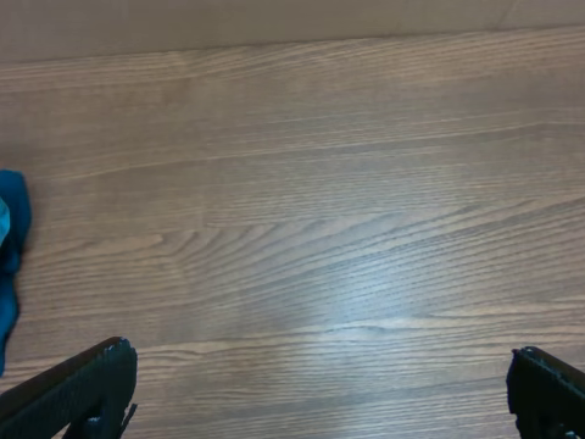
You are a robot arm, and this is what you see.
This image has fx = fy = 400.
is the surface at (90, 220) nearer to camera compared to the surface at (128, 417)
No.
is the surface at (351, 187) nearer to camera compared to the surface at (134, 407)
No.
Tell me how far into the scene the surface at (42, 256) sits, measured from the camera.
About 465 mm from the camera.
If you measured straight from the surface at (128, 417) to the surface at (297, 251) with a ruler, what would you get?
~238 mm
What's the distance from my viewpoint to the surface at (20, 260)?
It's roughly 464 mm from the lens.
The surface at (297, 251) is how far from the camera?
I'd say 453 mm.
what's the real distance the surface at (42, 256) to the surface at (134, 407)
199 mm
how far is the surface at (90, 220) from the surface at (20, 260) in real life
84 mm
